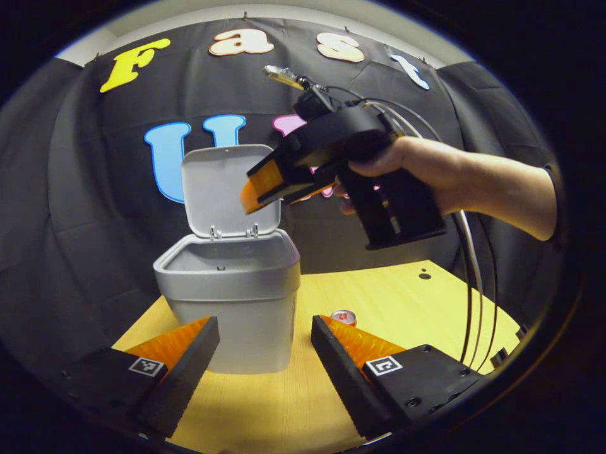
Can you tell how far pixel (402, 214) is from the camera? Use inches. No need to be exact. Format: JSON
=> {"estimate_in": 6}
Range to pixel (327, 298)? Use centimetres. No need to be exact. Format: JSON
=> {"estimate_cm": 62}
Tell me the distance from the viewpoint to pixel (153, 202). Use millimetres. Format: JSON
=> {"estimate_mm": 534}
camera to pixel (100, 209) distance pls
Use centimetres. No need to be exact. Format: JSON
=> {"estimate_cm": 47}
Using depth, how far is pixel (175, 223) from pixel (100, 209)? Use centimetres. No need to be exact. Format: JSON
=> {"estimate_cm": 36}
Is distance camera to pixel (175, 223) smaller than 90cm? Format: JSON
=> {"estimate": true}
